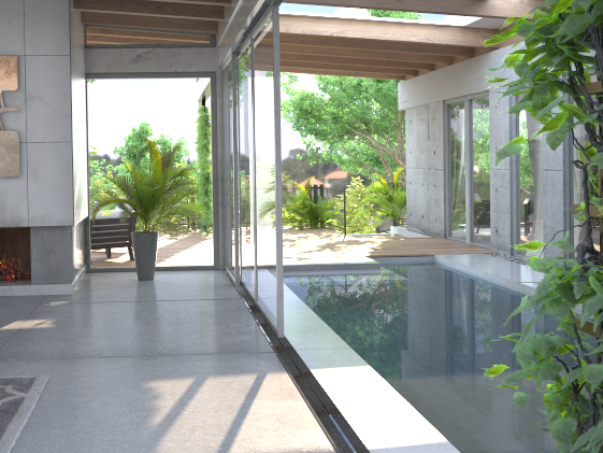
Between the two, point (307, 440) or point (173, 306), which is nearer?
point (307, 440)

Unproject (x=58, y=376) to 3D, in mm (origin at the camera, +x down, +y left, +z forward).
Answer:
(1032, 1674, 6506)

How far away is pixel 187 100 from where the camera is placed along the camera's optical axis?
1276cm

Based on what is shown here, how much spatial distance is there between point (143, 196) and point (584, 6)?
10523mm

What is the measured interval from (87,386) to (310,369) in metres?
1.55

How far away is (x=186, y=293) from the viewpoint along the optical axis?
1062 cm

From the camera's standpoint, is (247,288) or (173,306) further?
(247,288)

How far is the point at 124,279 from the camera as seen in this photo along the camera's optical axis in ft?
39.2

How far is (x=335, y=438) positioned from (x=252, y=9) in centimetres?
425

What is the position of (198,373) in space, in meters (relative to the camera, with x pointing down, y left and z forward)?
(1.01, 0.71, 6.58)

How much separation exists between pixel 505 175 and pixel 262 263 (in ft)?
20.9

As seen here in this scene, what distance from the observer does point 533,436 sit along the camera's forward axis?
5.36m

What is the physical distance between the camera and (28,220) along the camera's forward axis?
1045 centimetres

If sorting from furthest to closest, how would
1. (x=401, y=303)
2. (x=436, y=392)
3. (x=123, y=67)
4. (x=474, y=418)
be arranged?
(x=123, y=67) → (x=401, y=303) → (x=436, y=392) → (x=474, y=418)

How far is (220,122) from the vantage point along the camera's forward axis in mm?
12775

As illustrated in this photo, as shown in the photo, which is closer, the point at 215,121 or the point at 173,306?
the point at 173,306

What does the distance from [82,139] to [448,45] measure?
6.76m

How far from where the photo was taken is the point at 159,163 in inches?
461

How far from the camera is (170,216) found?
42.1 feet

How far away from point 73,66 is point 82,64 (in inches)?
50.6

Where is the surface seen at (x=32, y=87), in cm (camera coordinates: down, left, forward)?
(-154, 299, 1037)

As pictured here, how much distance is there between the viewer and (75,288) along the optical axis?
36.2 ft

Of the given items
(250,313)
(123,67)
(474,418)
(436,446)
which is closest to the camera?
(436,446)
